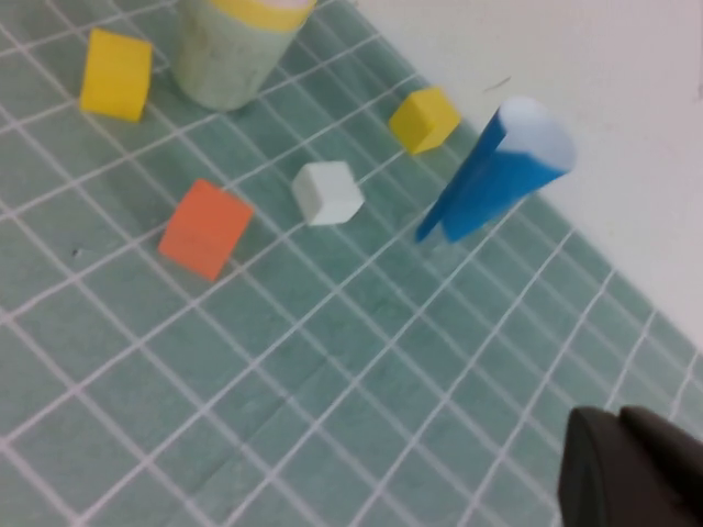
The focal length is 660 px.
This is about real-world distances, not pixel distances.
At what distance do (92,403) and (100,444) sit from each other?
21 millimetres

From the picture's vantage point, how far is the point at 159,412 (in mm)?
337

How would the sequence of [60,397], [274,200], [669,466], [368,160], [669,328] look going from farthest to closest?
1. [669,328]
2. [368,160]
3. [274,200]
4. [60,397]
5. [669,466]

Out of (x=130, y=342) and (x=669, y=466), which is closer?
(x=669, y=466)

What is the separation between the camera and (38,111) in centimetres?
39.8

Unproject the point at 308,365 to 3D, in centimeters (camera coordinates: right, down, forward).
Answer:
(-2.1, 5.5, 39.2)

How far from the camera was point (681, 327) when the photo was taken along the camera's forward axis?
585 mm

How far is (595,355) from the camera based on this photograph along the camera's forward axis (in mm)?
519

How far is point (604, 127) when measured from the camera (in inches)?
21.16

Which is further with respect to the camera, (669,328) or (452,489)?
(669,328)

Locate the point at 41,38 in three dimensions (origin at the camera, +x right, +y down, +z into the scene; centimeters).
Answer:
(-19.3, -14.9, 42.7)

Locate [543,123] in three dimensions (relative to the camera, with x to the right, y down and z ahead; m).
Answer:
(0.119, -0.089, 0.398)

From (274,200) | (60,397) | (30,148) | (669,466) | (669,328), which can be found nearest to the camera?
(669,466)

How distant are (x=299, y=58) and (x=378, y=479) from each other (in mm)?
338

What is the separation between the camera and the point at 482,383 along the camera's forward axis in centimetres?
44.9

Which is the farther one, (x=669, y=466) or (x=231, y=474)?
(x=231, y=474)

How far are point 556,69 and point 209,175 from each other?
0.296 metres

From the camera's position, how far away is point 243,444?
34.8 cm

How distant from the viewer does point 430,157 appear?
0.555 m

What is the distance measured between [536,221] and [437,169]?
101mm

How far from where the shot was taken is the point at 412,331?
1.458 feet

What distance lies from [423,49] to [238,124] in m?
0.217

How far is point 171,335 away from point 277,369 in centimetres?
6.2
